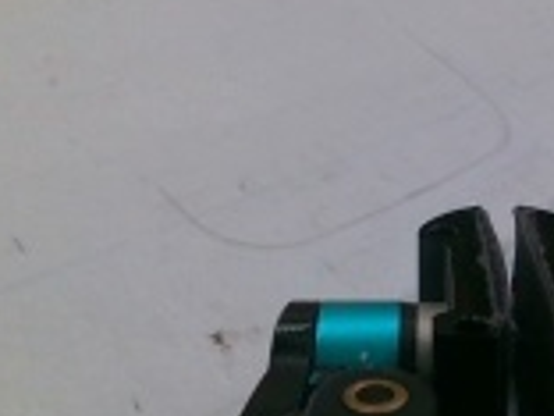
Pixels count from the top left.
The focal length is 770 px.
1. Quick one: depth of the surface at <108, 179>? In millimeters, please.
237 mm
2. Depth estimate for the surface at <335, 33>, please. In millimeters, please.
323 mm
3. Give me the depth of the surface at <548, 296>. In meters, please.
0.081 m
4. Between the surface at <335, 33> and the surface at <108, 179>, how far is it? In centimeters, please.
12.9 cm
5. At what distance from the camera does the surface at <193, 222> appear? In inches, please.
9.1 in
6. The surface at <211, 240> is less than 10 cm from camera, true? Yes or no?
no
